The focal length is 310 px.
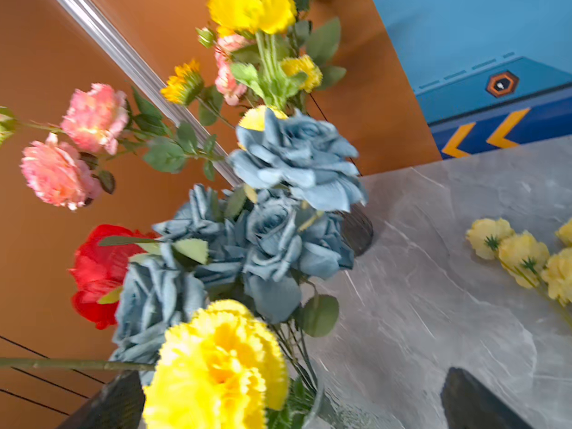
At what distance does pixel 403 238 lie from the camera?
583 mm

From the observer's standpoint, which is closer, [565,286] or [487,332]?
[565,286]

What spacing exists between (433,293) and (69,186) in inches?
19.86

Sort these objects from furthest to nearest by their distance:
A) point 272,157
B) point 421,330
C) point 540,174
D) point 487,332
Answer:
1. point 540,174
2. point 421,330
3. point 487,332
4. point 272,157

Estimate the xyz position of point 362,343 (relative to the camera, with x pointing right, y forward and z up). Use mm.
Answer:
(124, 504, -194)

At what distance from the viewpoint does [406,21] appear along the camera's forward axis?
508mm

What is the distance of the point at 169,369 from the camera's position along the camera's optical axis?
0.413ft

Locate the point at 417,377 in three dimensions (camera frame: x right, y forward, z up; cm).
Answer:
(18.0, 42.4, -20.8)

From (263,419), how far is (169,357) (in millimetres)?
44

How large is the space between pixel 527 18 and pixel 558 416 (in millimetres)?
481

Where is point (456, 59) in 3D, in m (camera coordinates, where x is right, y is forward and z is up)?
(0.290, 0.517, 0.246)

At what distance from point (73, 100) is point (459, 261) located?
56.1 centimetres

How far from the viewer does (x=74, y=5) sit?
742mm

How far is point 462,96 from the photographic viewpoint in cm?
55.6

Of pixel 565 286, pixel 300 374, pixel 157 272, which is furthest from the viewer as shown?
pixel 565 286

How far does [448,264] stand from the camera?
1.621 feet

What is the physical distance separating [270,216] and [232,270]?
0.056 m

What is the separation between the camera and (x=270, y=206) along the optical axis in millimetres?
275

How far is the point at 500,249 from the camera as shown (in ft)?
1.380

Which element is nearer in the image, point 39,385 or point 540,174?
point 540,174

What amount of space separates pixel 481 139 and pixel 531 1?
8.97 inches

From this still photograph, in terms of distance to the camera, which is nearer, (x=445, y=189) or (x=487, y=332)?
(x=487, y=332)

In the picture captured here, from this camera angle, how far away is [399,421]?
401mm
